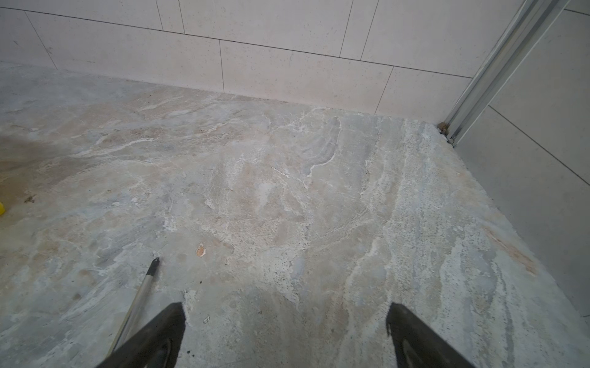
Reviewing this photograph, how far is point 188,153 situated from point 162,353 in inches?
9.33

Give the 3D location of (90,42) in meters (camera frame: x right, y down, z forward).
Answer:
(-0.360, -0.266, 0.385)

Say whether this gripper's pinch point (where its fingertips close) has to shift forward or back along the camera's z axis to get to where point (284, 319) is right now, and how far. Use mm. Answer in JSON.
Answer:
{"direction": "forward", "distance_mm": 62}

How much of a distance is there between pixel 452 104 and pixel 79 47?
2.335 feet

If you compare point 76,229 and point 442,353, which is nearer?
point 442,353

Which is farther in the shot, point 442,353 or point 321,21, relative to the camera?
point 321,21

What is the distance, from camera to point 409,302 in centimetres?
17.3

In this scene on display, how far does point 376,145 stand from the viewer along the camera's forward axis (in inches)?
12.89

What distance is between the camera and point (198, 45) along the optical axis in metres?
0.373

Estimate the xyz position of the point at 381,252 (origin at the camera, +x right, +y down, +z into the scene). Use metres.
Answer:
(0.093, 0.053, 0.201)

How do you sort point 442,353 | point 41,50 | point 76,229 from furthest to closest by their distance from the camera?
point 41,50 > point 76,229 > point 442,353

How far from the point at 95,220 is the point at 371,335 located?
10.24 inches

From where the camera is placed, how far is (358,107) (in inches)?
16.11

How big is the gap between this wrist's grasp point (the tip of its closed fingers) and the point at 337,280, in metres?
0.099

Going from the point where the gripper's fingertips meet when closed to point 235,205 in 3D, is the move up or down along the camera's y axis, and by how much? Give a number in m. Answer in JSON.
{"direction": "up", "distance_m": 0.040}

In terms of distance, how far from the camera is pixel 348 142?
0.325 metres

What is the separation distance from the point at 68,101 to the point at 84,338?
373mm

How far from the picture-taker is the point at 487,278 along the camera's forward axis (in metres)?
0.193

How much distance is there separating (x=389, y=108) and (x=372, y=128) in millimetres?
82

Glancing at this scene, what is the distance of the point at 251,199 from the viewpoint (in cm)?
23.1

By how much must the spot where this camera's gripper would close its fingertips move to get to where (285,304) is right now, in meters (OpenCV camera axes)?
(0.001, 0.031, 0.069)

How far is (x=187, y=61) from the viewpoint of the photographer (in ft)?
1.278

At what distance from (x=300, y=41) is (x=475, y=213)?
0.350 m

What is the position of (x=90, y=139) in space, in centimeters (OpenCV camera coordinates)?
(-25.7, -6.9, 27.4)

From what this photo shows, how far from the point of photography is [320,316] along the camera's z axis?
160mm

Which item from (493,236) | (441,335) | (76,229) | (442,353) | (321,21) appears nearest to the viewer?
(442,353)
